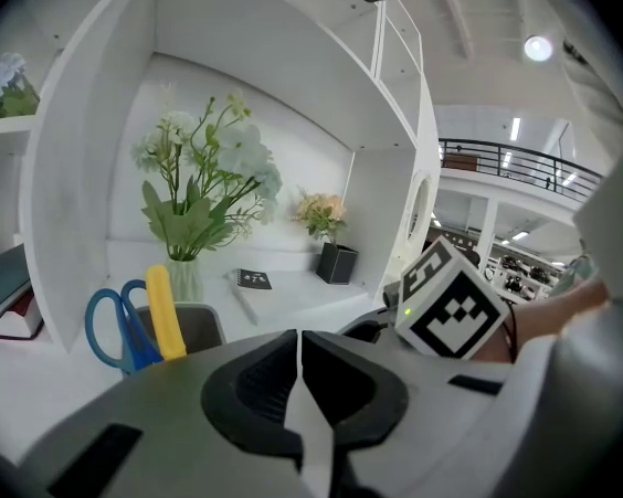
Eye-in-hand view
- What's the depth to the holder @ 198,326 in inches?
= 5.8
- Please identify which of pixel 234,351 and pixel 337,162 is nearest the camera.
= pixel 234,351
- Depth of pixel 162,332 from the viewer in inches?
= 3.3
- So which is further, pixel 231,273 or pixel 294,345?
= pixel 231,273
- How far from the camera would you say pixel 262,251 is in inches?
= 18.2
